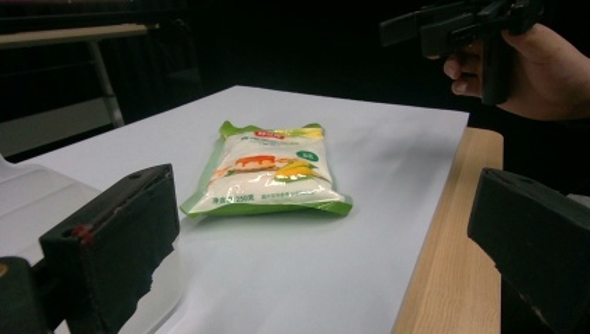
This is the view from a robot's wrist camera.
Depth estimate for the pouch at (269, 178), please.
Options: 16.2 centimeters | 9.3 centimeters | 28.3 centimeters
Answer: 28.3 centimeters
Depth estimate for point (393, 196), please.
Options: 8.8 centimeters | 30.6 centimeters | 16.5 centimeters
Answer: 30.6 centimeters
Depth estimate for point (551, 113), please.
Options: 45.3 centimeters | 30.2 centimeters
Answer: 30.2 centimeters
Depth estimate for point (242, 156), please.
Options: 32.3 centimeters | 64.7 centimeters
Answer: 32.3 centimeters
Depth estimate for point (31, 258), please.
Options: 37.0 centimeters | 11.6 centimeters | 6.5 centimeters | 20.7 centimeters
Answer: 20.7 centimeters
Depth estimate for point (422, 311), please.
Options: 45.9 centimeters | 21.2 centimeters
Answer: 21.2 centimeters
